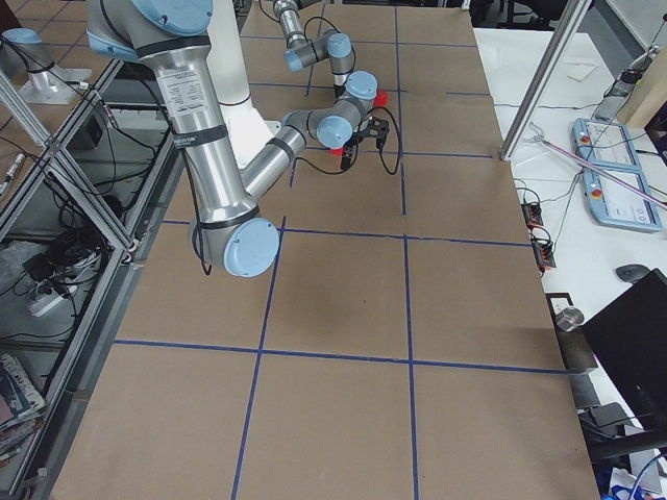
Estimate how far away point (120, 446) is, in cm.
89.6
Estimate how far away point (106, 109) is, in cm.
185.0
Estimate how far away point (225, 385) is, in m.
0.974
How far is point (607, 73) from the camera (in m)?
1.954
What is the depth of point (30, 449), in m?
1.544
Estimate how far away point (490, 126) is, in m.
1.563
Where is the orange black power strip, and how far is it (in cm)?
(543, 249), 128.9 cm
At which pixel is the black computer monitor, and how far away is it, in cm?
(630, 334), 85.2 cm
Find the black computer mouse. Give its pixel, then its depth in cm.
(633, 272), 125.7 cm
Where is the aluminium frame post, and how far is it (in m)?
(573, 17), 1.016 m
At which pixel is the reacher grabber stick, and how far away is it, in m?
(563, 152), 1.610 m
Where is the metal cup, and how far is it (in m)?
(568, 319), 1.088 m
